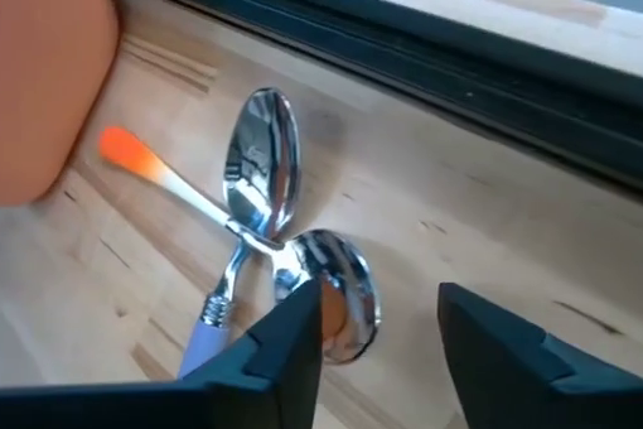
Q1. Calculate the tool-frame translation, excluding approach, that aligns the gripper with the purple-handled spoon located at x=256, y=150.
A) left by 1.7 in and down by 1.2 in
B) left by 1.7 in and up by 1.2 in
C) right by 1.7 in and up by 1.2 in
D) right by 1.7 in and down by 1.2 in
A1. B

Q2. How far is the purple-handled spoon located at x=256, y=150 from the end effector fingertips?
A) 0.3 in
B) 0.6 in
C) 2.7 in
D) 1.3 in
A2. C

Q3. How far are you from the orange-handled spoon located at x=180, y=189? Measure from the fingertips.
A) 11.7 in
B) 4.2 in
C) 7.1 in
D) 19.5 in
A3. B

